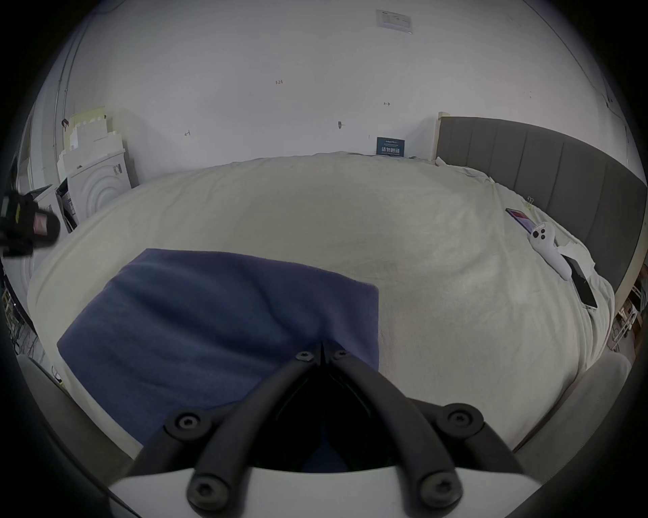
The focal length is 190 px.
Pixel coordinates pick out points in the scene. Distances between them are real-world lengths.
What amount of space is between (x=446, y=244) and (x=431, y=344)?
0.158 m

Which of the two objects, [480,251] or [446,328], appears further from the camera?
[480,251]

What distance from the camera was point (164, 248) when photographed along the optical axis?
227mm

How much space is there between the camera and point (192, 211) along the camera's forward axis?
32.7 cm

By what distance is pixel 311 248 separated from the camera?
22.6cm

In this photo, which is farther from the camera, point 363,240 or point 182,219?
point 182,219

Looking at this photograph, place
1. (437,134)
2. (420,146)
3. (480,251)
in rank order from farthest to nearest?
(420,146)
(437,134)
(480,251)

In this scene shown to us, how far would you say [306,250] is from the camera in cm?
22.2

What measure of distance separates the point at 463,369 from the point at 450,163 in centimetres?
102.8

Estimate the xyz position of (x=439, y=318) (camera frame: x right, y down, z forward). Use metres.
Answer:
(0.101, 0.051, 0.143)

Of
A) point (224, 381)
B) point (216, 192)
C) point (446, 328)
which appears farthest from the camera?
point (216, 192)

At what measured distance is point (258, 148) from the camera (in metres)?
0.976

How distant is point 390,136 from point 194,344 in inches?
49.19

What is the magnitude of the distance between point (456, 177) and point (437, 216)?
1.292 feet

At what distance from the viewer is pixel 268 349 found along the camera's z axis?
0.112m

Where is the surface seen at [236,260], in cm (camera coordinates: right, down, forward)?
(-6.3, 0.0, 12.8)

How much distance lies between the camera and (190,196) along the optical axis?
16.09 inches

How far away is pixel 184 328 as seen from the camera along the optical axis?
0.110 m

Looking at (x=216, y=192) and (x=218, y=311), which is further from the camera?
(x=216, y=192)

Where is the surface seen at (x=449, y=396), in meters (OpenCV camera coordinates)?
(0.088, 0.097, 0.093)

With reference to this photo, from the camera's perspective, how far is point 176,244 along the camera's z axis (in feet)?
0.772

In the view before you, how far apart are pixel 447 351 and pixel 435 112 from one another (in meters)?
1.335
